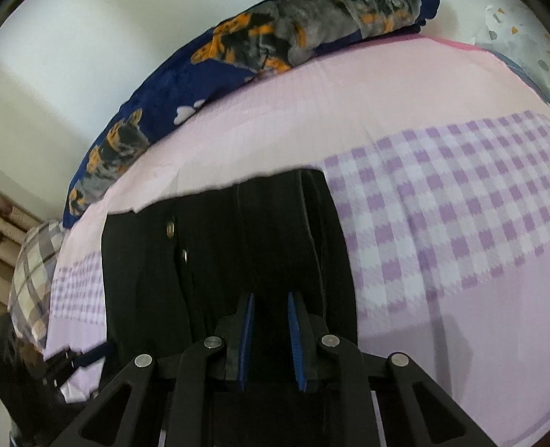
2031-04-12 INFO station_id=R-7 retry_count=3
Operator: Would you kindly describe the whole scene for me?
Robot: A dark, folded garment lies on a surface covered with pale pink and lilac checked fabric. Behind it is a strip of navy cloth with an orange and white pattern, and black gripper fingers with some blue on them reach in from the bottom of the photo.
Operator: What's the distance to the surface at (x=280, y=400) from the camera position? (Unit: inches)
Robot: 3.5 inches
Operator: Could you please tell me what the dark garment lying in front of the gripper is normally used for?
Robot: It is normally worn as clothing.
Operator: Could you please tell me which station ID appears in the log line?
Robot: The station ID is R-7.
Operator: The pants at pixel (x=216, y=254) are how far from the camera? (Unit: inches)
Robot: 5.0 inches
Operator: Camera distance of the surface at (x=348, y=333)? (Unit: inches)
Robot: 4.4 inches
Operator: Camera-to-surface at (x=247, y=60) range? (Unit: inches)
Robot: 11.6 inches
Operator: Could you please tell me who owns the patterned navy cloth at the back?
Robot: Sorry, the photo can't show that.
